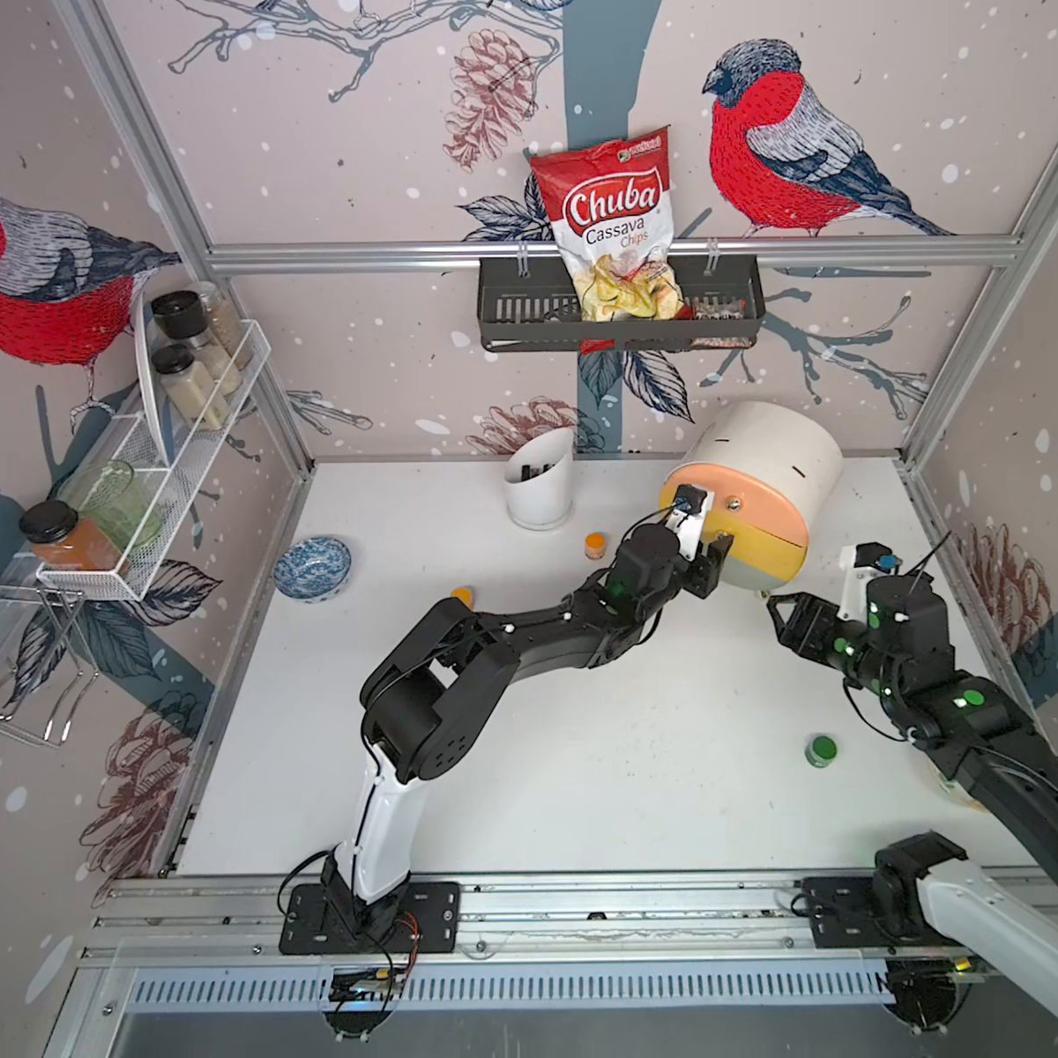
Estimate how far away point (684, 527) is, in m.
0.789
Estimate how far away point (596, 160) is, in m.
0.796
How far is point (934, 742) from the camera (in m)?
0.547
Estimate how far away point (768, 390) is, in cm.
118.8
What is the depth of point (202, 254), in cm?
92.1
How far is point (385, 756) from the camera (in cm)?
54.9
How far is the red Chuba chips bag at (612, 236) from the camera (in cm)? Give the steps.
Endpoints: (551, 248), (673, 223)
True size ≈ 16.6 cm
Size in the image = √((673 - 551)² + (248 - 223)²) = 125 px
Focal length ≈ 640 px
Distance from the camera = focal length × true size / size in the image = 640 × 16.6 / 125 = 85.0 cm
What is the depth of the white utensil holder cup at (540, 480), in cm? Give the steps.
Endpoints: (540, 430), (540, 530)
True size ≈ 16.8 cm
Size in the image = 530 - 430 = 100 px
Distance from the camera = focal length × true size / size in the image = 640 × 16.8 / 100 = 107.5 cm
